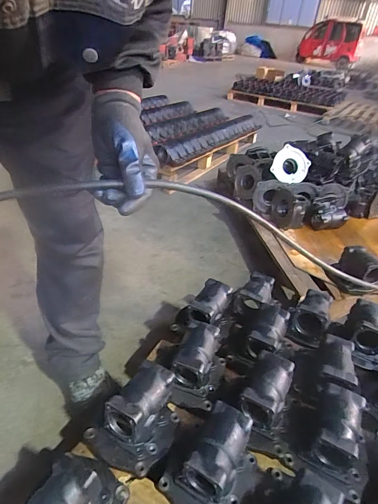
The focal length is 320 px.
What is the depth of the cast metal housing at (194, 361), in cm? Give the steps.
Edge pixels: (208, 324), (187, 408)
True size: about 18.9 cm
Apparent size = sqrt((208 - 187)^2 + (408 - 324)^2) = 87 px
Depth = focal length * true size / apparent size = 320 * 18.9 / 87 = 69.5 cm
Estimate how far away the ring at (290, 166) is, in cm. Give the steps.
Edge pixels: (299, 149), (281, 182)
True size: about 16.2 cm
Apparent size = sqrt((299 - 281)^2 + (182 - 149)^2) = 38 px
Depth = focal length * true size / apparent size = 320 * 16.2 / 38 = 136.4 cm
